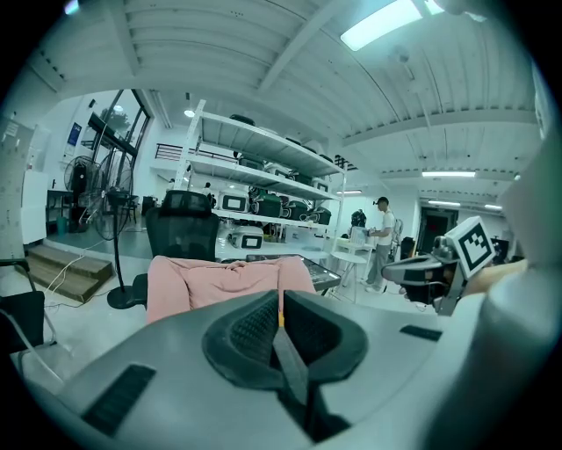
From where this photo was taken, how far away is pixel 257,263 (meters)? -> Roughly 0.580 m.
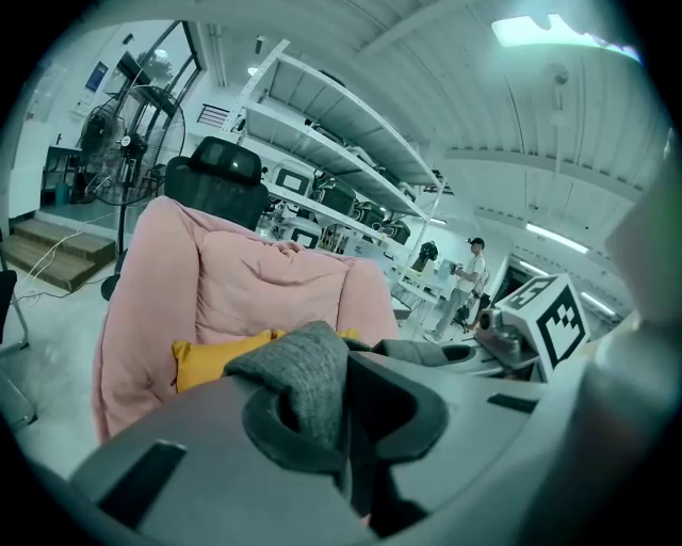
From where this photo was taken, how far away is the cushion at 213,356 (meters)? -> Roughly 0.212 m.
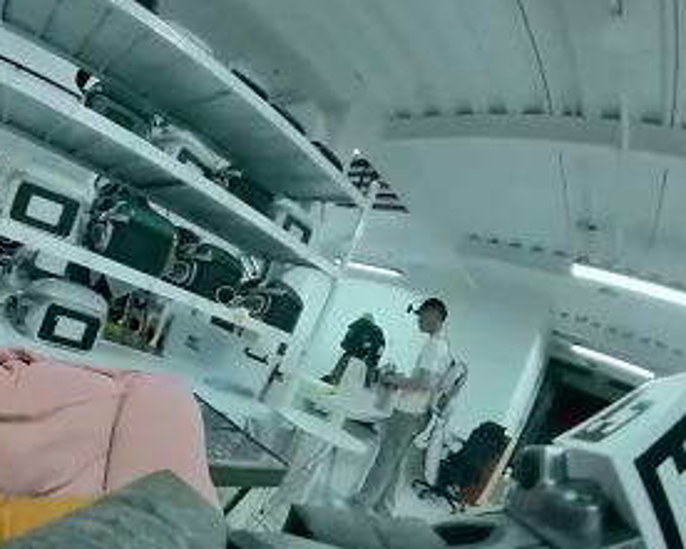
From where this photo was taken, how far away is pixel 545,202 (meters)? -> Roughly 3.335 m.
